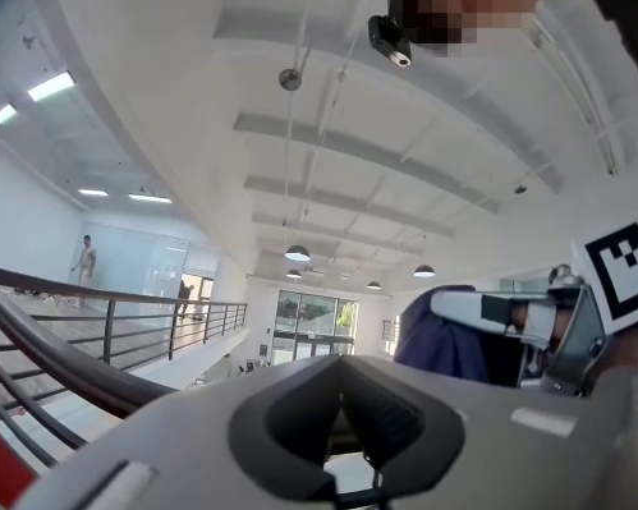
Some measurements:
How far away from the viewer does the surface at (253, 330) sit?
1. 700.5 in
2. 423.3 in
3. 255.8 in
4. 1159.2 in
3

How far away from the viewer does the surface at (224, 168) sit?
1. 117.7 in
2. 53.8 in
1

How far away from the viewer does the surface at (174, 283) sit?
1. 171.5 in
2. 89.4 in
1

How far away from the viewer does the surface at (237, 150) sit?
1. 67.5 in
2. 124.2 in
2

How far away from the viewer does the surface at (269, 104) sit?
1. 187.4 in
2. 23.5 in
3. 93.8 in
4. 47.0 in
3

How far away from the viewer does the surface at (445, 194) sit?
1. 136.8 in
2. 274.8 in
1

